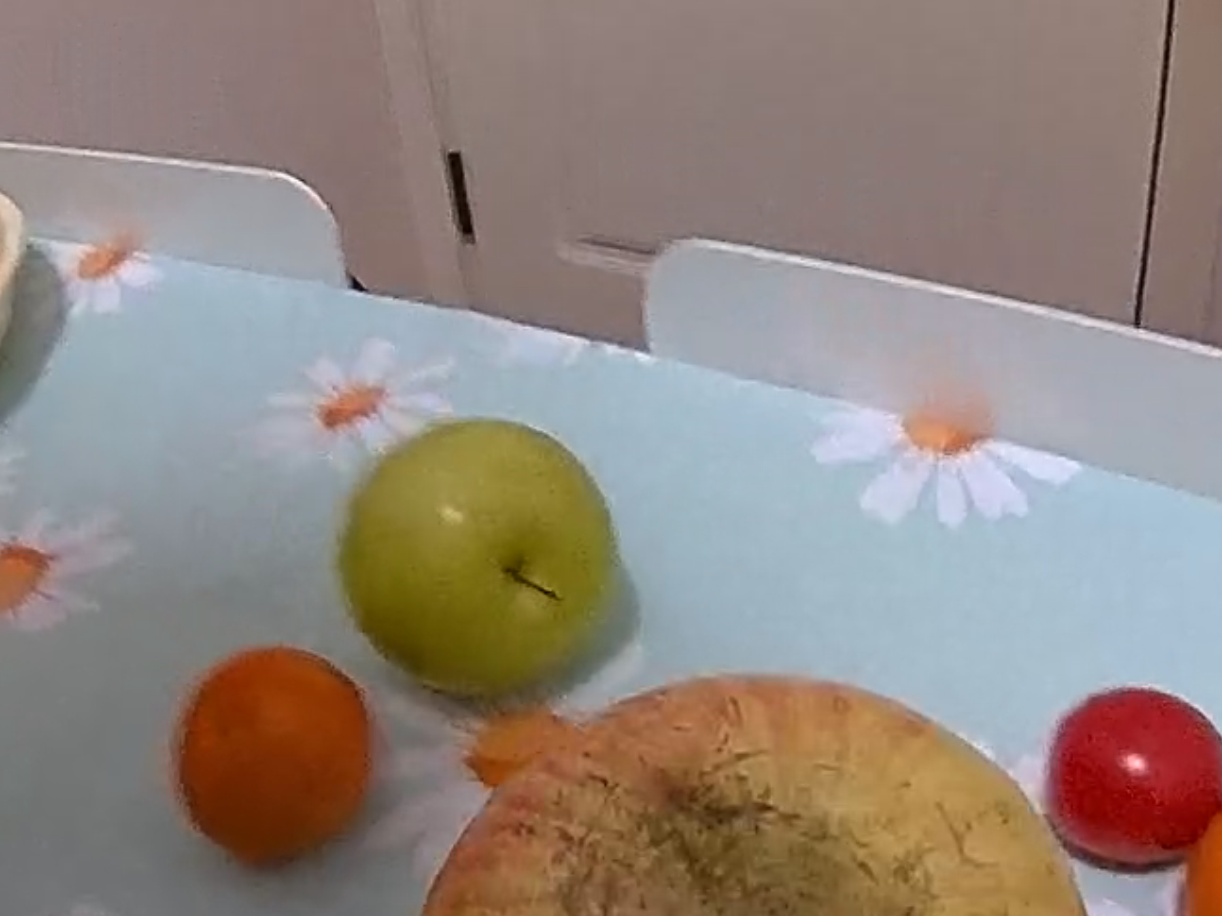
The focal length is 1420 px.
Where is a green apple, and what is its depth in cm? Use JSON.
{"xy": [478, 563], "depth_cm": 25.5}
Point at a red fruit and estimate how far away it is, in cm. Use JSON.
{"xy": [1139, 767], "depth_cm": 23.4}
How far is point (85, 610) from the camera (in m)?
0.310
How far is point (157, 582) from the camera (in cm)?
31.4
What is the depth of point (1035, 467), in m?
0.322
